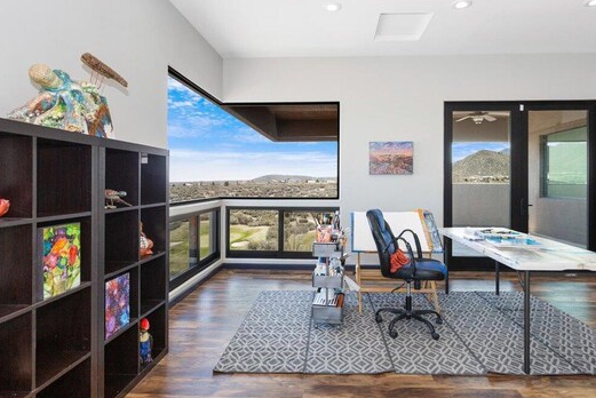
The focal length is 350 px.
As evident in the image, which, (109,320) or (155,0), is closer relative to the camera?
(109,320)

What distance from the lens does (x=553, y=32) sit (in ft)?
13.0

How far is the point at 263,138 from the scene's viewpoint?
18.2 ft

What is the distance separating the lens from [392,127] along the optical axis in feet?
16.1

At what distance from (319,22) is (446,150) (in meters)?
2.53

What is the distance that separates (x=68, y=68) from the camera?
7.61 ft

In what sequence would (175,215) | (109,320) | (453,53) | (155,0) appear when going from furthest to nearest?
(453,53) → (175,215) → (155,0) → (109,320)

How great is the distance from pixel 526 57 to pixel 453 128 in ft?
4.56

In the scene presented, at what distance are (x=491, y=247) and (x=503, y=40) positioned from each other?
2983 millimetres

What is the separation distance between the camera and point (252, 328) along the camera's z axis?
321 centimetres

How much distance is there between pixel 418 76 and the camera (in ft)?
16.0

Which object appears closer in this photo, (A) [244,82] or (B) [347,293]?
(B) [347,293]

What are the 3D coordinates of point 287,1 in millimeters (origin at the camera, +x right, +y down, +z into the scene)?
(-93, -1949, 3428)

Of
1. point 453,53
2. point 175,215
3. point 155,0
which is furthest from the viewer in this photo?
point 453,53

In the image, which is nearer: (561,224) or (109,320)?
(109,320)

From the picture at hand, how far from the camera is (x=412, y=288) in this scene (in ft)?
12.5

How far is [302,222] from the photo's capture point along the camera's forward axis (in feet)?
17.5

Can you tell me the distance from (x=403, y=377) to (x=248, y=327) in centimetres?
146

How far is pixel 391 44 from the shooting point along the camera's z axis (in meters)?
4.44

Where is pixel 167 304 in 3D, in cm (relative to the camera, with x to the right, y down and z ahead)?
(-100, 82, 280)

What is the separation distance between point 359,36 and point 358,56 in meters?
0.72

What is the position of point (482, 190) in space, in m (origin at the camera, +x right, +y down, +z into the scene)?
(2.71, -0.13, 4.95)

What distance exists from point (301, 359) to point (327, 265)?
2.94ft
